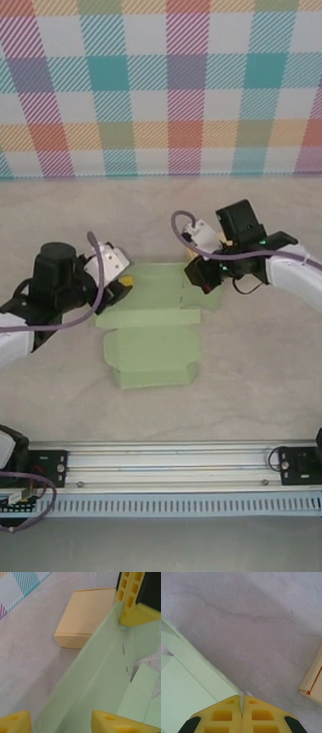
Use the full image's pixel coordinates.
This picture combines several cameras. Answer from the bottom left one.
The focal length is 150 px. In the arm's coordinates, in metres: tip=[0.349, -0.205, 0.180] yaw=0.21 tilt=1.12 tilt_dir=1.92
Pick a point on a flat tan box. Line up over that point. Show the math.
Flat tan box: at (88, 614)
Spot straight below the gripper: (70, 729)
Gap right in the image ~ 0.032 m
Gap up in the image ~ 0.238 m
Image right, in the arm's axes = (cos(yaw), sin(yaw)) = (cos(0.21), sin(0.21)) = (0.978, 0.208)
Image up, in the arm's axes = (-sin(yaw), cos(yaw)) = (-0.208, 0.978)
Move = gap right * image right + gap up * image up = 0.032 * (0.978, 0.208) + 0.238 * (-0.208, 0.978) = (-0.018, 0.239) m
Goal = tip + move = (0.349, -0.205) + (-0.018, 0.239) = (0.331, 0.034) m
Length of the move = sqrt((-0.018)**2 + 0.239**2) = 0.240 m
Already lined up (within 0.02 m)? 0.240 >= 0.02, so no
